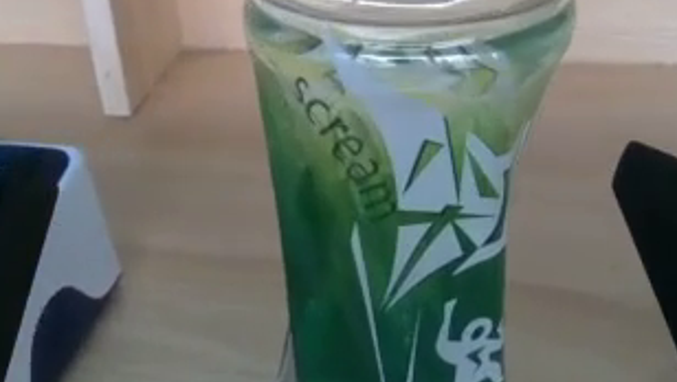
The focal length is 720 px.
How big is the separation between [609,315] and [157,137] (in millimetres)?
236

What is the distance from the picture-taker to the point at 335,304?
15.7 cm

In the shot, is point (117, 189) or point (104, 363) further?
point (117, 189)

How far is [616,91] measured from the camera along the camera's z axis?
40.3 cm

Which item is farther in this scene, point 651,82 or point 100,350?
point 651,82

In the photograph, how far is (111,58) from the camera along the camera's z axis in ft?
1.26

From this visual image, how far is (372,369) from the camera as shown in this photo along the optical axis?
165mm

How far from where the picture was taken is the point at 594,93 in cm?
40.1

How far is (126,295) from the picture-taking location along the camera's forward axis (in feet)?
0.92

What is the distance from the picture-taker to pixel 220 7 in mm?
452

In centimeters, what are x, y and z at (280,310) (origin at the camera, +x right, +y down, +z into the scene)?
(-2.2, 4.6, 27.0)

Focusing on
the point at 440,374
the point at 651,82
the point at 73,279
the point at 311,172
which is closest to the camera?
the point at 311,172

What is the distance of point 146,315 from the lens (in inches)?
10.61

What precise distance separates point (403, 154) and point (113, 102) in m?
0.30

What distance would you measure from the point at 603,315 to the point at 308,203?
16.3cm

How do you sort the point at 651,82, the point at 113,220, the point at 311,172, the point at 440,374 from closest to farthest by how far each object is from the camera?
1. the point at 311,172
2. the point at 440,374
3. the point at 113,220
4. the point at 651,82

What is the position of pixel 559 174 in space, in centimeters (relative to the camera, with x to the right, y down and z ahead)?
(10.1, -0.7, 33.6)

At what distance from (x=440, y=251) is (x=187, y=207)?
0.20 meters

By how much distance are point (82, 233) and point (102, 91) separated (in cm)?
16.1

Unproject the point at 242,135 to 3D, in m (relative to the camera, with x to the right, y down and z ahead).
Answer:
(-0.051, -0.029, 0.376)

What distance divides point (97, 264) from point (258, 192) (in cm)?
9.0

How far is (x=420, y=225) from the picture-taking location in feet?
0.46

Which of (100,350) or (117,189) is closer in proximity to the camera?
(100,350)
